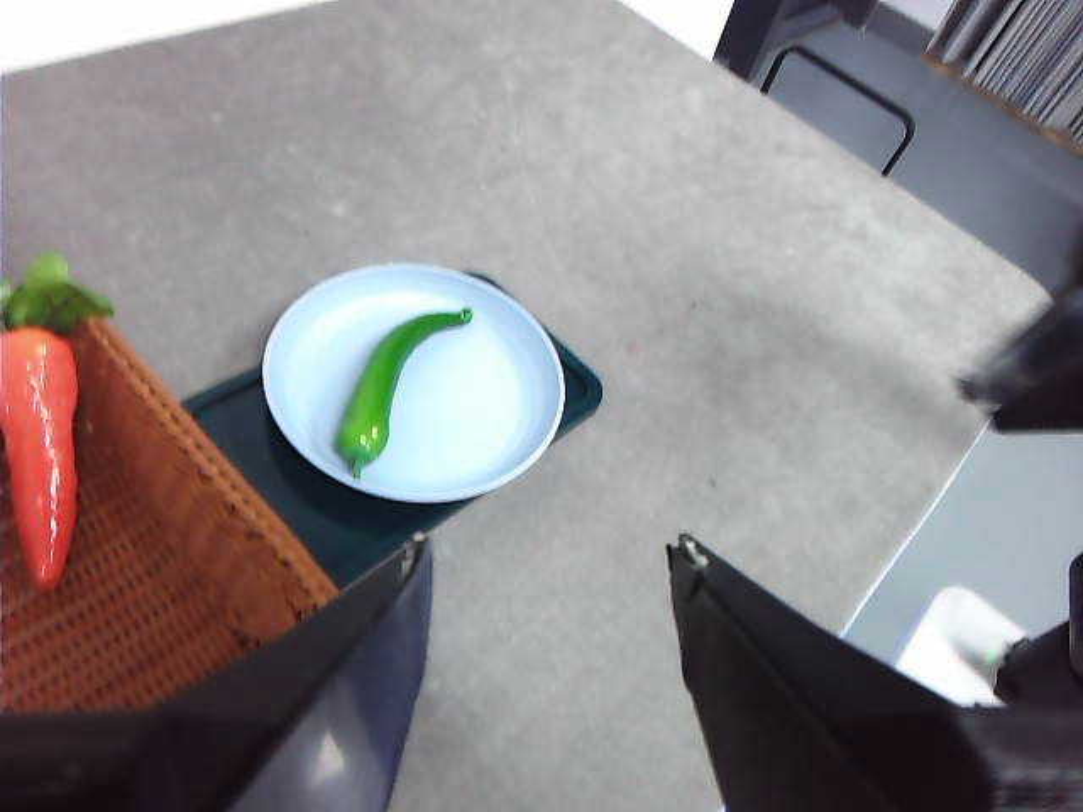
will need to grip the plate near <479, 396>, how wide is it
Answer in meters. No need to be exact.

I'd estimate 0.20 m.

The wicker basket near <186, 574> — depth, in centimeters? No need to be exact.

Around 42 cm.

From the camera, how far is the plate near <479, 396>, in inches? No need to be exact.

About 22 in from the camera.

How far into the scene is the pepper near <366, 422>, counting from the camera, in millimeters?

The pepper near <366, 422> sits about 489 mm away.

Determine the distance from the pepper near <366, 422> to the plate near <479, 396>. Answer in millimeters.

Roughly 90 mm.

